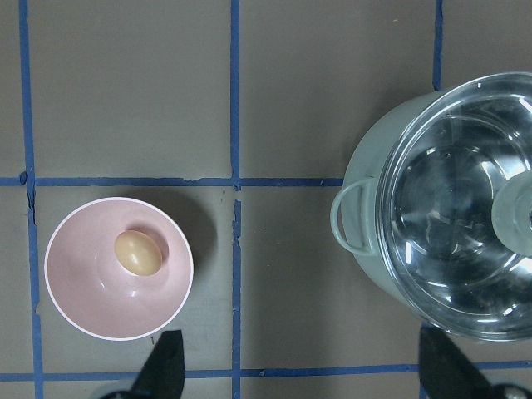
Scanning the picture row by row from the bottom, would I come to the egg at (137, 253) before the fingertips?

no

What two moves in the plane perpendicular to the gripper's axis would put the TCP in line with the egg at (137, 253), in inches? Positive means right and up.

(-6.2, -1.2)

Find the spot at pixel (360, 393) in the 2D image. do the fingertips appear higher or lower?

higher

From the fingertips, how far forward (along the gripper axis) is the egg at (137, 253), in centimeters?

26.0

